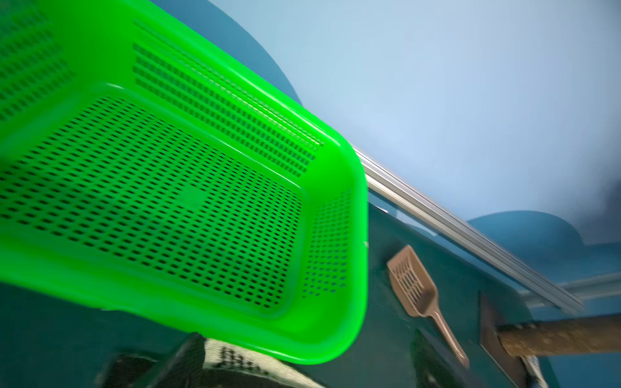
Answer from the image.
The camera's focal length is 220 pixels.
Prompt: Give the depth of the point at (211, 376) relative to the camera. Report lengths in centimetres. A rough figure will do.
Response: 19

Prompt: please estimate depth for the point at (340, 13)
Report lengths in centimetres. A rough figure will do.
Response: 24

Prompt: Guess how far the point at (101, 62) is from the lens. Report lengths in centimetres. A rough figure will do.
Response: 24

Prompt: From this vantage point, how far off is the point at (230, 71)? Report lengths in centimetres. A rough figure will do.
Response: 24

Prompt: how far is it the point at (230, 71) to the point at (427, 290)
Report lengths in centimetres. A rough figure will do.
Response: 42

